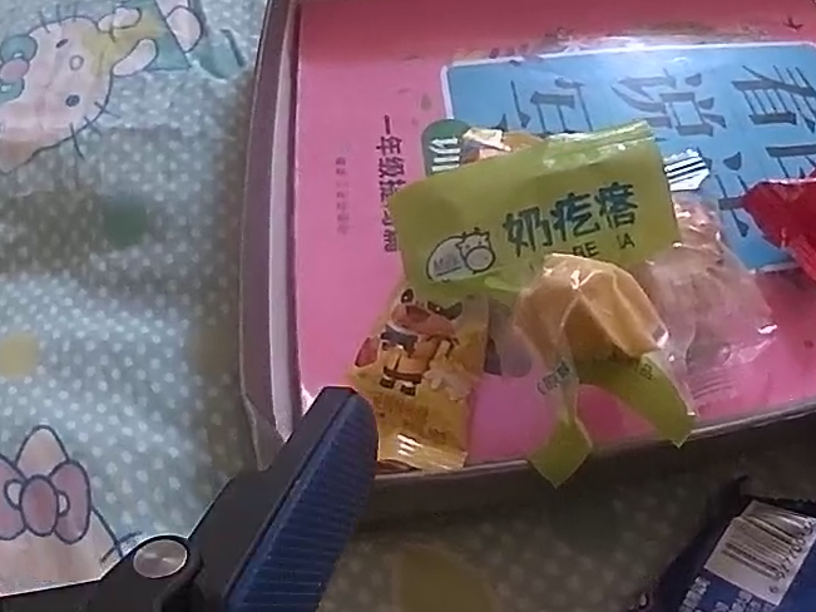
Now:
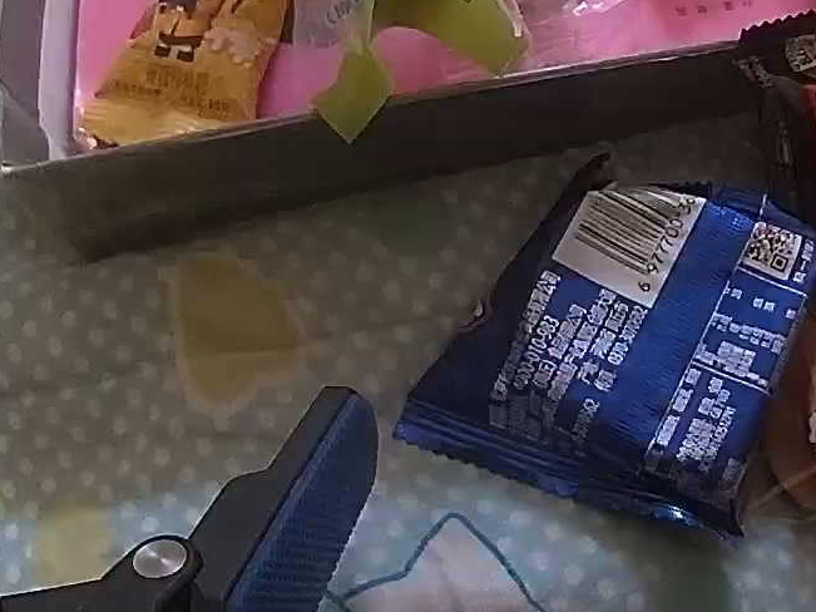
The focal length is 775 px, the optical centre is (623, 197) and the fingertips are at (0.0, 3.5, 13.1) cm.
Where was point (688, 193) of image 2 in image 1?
[810, 515]
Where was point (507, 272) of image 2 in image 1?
[666, 573]
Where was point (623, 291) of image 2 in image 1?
[757, 593]
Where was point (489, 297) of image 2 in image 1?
[652, 591]
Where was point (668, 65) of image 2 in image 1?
[800, 419]
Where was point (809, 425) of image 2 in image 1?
out of view
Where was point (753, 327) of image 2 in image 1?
out of view
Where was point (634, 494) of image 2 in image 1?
out of view
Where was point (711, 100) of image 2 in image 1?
out of view
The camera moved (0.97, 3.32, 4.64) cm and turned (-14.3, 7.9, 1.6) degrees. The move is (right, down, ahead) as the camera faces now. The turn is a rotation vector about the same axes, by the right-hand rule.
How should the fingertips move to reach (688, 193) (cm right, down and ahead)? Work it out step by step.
In image 1: (810, 515)
Lens distortion: too large to triangulate
Depth by eye ≈ 15.7 cm
Right of the camera = (x - centre x) × depth / focal length = (688 - 623) × 15.7 / 775 = 1.3 cm
Down from the camera = (y - centre y) × depth / focal length = (193 - 197) × 15.7 / 775 = -0.1 cm
From the fingertips = (right, down, depth) - fingertips = (1.3, -0.1, 15.7) - (0.0, 3.5, 13.1) = (1.3, -3.6, 2.6) cm
Would closing now pinch that exact spot? no
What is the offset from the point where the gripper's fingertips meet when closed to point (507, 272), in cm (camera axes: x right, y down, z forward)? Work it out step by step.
In image 1: (666, 573)
Lens distortion: too large to triangulate
Depth by eye ≈ 15.2 cm
Right of the camera = (x - centre x) × depth / focal length = (507 - 623) × 15.2 / 775 = -2.3 cm
Down from the camera = (y - centre y) × depth / focal length = (272 - 197) × 15.2 / 775 = 1.5 cm
From the fingertips = (right, down, depth) - fingertips = (-2.3, 1.5, 15.2) - (0.0, 3.5, 13.1) = (-2.3, -2.0, 2.1) cm
Would closing now pinch that exact spot? no
